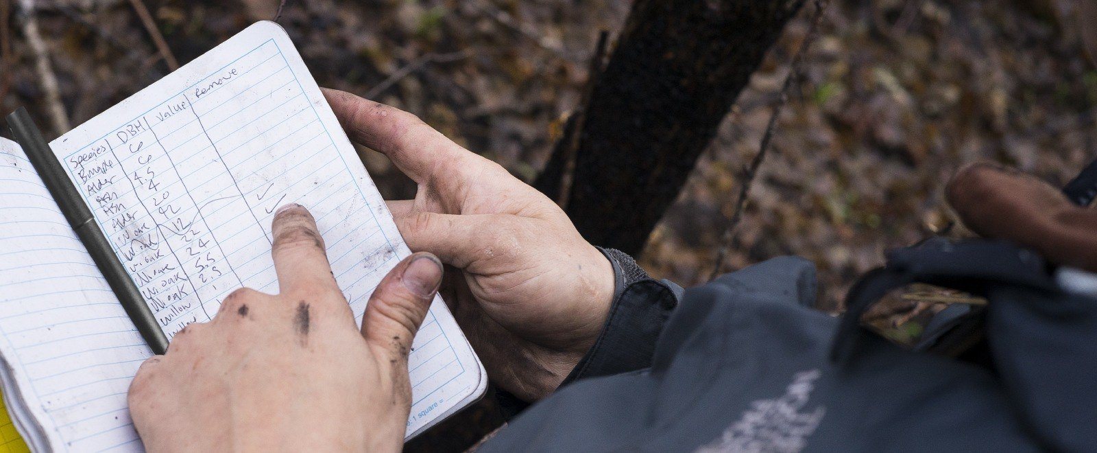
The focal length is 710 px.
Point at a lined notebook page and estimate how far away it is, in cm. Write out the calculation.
Location: (233, 187)
Edges: (121, 104), (483, 381)
Size in pixels = √((483 − 121)² + (381 − 104)²) = 456 px
Real size ≈ 17.0 cm
Depth = focal length × real size / size in pixels = 710 × 17.0 / 456 = 26.5 cm
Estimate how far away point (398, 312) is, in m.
0.235
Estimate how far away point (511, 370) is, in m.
0.331
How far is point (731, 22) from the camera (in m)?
0.327
